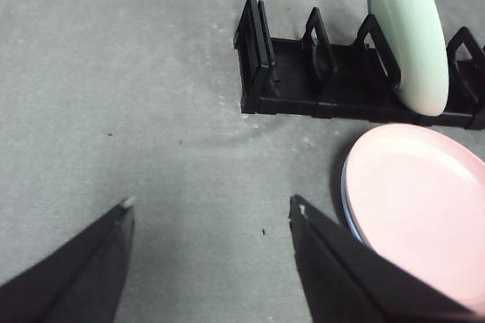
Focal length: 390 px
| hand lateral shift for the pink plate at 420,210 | 8.5 inches to the right. |
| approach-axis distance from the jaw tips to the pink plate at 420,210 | 9.9 inches. |
